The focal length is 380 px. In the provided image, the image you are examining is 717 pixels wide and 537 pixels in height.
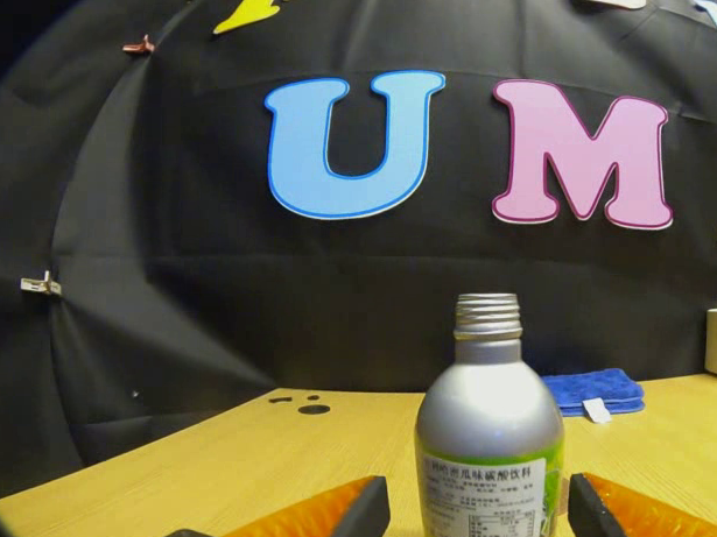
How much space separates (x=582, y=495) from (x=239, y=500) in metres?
0.28

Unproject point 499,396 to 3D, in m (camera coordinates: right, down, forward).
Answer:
(0.046, 0.049, 0.112)

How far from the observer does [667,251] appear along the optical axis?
18.60 inches

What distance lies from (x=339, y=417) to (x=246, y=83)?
2.190 ft

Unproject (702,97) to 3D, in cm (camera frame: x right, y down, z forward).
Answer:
(61.3, -43.1, 42.2)

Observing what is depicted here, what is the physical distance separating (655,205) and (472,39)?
1.520 feet

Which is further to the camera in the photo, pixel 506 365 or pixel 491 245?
pixel 491 245

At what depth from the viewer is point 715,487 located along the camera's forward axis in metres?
0.14

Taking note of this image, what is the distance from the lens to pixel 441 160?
1.765 feet

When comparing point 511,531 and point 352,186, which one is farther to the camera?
point 352,186

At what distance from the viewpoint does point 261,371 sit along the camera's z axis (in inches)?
24.82

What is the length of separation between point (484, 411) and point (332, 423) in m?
0.42

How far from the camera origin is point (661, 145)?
18.00 inches

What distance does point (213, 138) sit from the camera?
61.4 cm

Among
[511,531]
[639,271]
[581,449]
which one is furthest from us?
[639,271]

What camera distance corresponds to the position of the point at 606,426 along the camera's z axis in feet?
1.11

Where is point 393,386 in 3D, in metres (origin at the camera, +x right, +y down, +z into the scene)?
(0.051, 0.219, 0.587)

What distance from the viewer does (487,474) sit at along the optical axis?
3.87 inches

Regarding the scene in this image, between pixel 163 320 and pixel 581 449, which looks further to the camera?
pixel 163 320

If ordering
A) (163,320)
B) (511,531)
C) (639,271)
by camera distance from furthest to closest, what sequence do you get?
(163,320), (639,271), (511,531)

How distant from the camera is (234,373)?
2.064ft

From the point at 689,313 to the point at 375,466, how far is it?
24.35 inches

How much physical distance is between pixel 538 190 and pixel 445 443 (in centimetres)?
50.4
